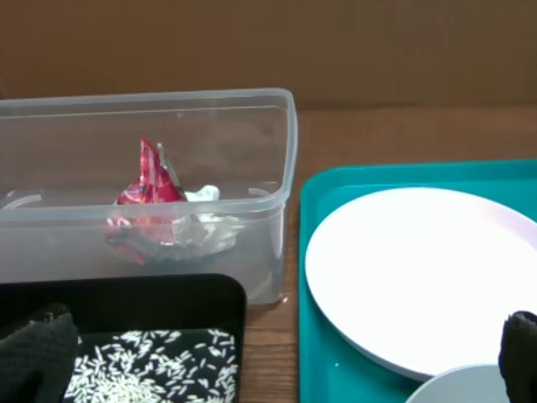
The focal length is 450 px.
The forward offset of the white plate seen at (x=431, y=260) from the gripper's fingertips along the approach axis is 8.0 inches.
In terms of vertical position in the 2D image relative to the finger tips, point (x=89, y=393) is further down.
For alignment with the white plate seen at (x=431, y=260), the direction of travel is right.
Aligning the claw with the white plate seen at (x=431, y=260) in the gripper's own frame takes 4.2 inches right and 5.4 inches down.
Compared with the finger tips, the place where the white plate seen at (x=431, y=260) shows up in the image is higher.
